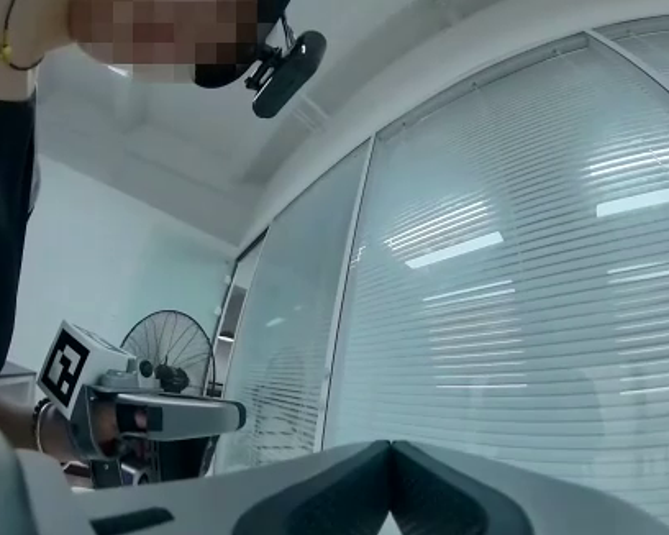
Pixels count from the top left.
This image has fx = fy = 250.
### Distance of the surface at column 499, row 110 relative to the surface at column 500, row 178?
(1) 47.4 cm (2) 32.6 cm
2

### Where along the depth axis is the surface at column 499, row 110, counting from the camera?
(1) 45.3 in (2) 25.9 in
2

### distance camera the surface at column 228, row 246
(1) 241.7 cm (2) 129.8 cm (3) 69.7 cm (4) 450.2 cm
1

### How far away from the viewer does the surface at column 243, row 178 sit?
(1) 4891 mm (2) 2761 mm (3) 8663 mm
2

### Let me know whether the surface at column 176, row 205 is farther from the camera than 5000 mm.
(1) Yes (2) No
2

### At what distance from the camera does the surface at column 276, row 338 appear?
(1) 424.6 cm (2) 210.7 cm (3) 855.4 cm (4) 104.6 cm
4

